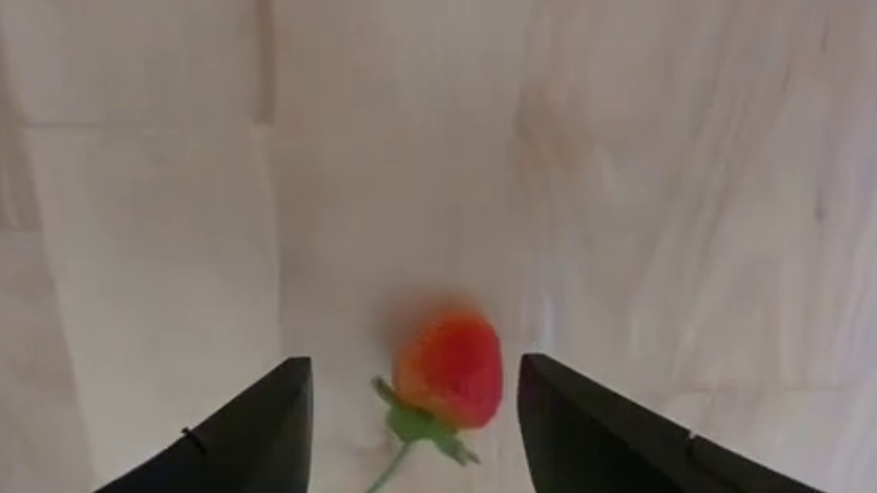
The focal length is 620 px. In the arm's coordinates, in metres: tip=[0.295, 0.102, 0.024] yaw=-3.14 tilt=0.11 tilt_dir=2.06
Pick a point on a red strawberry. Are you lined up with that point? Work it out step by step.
Red strawberry: at (443, 399)
Where the gripper would land: (395, 296)
Gap right in the picture ≈ 0.008 m
Gap up in the picture ≈ -0.013 m
Picture right, in the arm's axes = (cos(yaw), sin(yaw)) = (cos(-3.14), sin(-3.14)) = (-1.000, -0.002)
Picture up, in the arm's axes = (-sin(yaw), cos(yaw)) = (0.002, -1.000)
Move = gap right * picture right + gap up * picture up = 0.008 * (-1.000, -0.002) + (-0.013) * (0.002, -1.000) = (-0.008, 0.013) m
Goal = tip + move = (0.295, 0.102) + (-0.008, 0.013) = (0.287, 0.115) m
Distance to move = sqrt((-0.008)^2 + 0.013^2) = 0.015 m
Lined up (within 0.02 m)? 0.015 < 0.02, so yes
